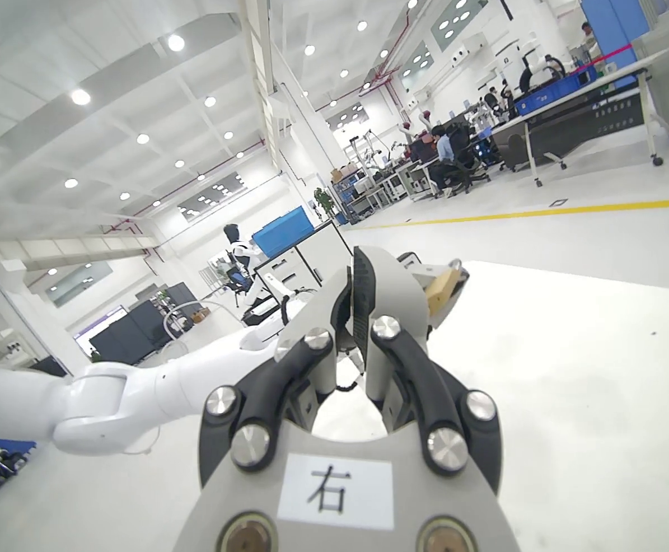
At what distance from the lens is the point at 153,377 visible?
412mm

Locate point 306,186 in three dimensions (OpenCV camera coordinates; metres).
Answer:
(-0.664, -2.282, 6.673)

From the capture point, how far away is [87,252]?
5.65 m

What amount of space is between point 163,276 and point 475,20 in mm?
8963

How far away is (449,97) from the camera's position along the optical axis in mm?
5842

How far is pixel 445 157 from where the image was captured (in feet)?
14.27

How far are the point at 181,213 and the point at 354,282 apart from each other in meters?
7.75

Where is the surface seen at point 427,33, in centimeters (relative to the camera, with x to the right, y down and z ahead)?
(213.8, -551.9, 555.7)

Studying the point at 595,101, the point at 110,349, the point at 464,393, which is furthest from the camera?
the point at 110,349

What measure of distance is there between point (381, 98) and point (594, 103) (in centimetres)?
546.3

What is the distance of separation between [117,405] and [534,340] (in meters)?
0.61

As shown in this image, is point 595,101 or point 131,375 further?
point 595,101

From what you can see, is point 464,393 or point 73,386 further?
point 73,386

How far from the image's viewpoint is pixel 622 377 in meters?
0.26

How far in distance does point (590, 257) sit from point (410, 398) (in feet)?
6.89

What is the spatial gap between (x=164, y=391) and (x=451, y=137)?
510.0 centimetres

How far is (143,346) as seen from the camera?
5.46 m

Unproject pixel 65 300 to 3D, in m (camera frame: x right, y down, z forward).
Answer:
(-5.865, 0.542, 5.588)

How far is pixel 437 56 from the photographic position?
18.708 ft

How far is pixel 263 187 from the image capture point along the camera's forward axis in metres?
6.81

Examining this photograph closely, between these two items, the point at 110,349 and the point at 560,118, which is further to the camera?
the point at 110,349

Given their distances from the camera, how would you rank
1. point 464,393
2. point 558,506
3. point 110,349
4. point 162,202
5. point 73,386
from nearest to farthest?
point 464,393 < point 558,506 < point 73,386 < point 110,349 < point 162,202

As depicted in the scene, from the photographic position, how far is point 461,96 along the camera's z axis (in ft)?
18.40
